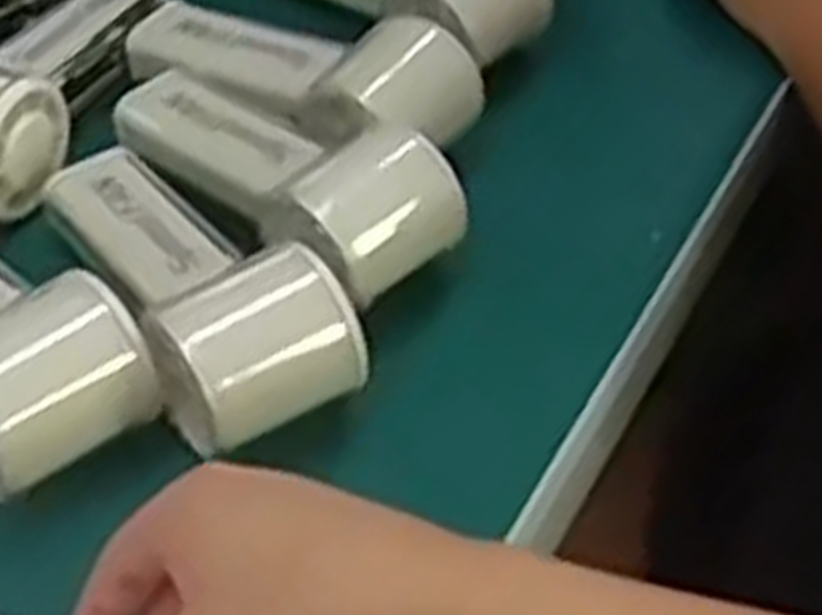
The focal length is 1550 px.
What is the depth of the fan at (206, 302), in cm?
54.6
